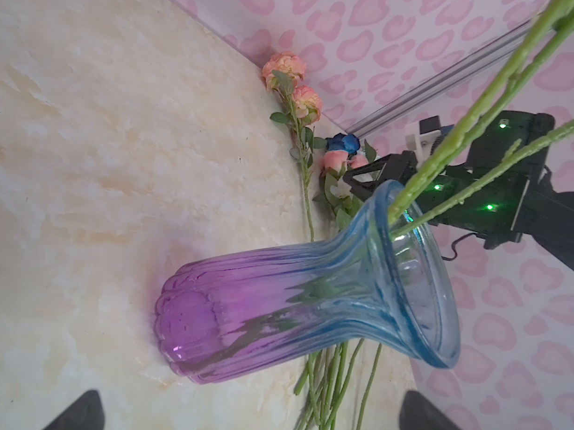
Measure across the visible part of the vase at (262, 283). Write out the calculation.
Physical size ≈ 22.2 cm
Edges: (162, 290), (446, 272)
Size in pixels = √((446 − 162)² + (290 − 272)²) = 285 px
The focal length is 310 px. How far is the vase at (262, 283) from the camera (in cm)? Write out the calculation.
Depth = focal length × physical size / size in pixels = 310 × 22.2 / 285 = 24.1 cm
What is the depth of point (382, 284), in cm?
14.7
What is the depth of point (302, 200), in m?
0.55
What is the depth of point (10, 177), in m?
0.24
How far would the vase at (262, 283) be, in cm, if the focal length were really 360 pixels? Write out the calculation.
Depth = focal length × physical size / size in pixels = 360 × 22.2 / 285 = 28.0 cm
